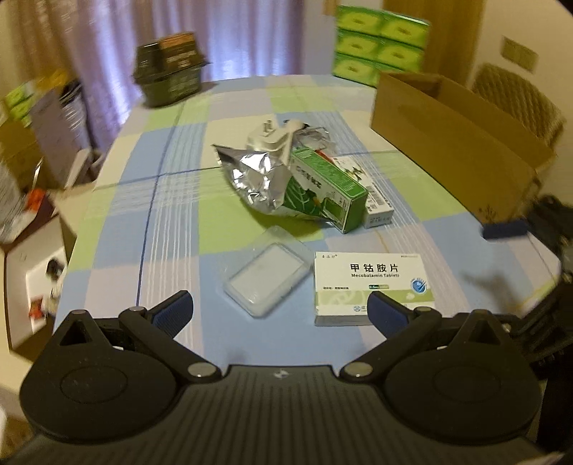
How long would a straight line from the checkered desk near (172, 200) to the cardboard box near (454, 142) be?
43 cm

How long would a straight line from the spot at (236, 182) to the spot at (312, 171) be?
10 cm

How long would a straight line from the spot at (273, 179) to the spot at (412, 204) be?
21 cm

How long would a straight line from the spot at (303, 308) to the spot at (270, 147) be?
27 cm

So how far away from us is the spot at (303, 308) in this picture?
26 cm

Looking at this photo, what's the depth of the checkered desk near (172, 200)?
36 cm

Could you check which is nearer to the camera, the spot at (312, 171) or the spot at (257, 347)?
The spot at (257, 347)

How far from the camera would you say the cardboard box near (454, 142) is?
33 cm

